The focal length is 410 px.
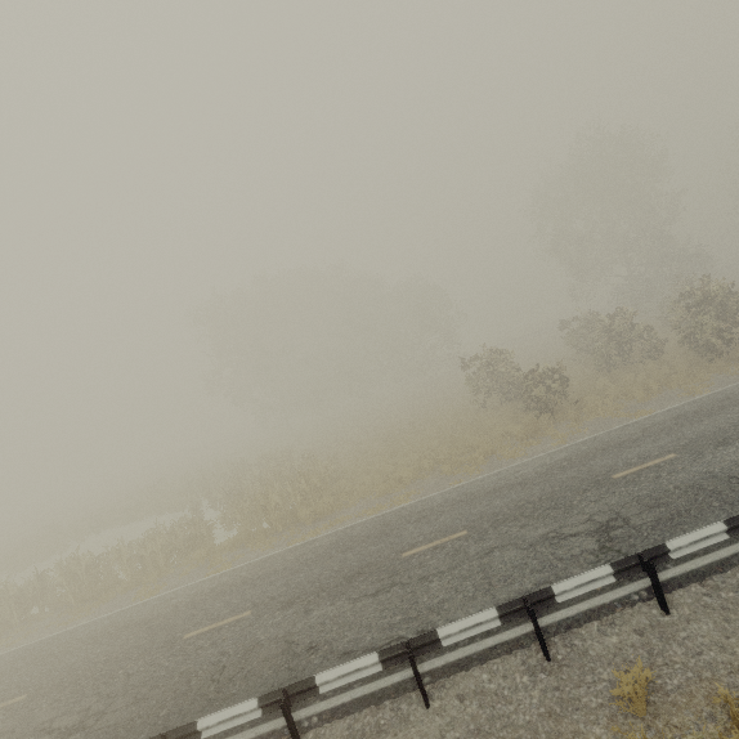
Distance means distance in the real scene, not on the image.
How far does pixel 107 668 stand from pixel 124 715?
8.07 feet

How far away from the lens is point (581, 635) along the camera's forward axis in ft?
21.7

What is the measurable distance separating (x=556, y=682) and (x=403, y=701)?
2.38 m

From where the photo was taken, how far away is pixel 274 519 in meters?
16.3

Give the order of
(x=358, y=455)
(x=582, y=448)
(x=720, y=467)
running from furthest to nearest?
(x=358, y=455)
(x=582, y=448)
(x=720, y=467)

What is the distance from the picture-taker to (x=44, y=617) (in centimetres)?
1613

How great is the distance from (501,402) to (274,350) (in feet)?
105

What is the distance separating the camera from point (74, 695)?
9.59 meters

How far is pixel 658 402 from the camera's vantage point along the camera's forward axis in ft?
51.8

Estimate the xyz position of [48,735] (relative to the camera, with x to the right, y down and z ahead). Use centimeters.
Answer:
(-659, 752, 853)

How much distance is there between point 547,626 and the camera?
690cm

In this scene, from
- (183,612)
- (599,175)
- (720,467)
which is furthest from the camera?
(599,175)

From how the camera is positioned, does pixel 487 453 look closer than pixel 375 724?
No

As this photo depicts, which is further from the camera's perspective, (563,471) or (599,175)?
(599,175)

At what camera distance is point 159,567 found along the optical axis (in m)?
16.9

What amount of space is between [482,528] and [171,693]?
765 centimetres

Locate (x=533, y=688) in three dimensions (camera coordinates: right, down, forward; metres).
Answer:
(2.41, 4.68, 6.05)

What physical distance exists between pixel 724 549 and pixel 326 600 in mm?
8032

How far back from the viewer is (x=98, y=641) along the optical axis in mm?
11914

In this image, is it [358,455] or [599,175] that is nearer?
[358,455]

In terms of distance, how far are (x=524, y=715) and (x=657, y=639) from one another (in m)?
2.31

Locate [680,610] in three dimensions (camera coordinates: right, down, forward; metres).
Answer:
(4.88, 3.79, 6.44)
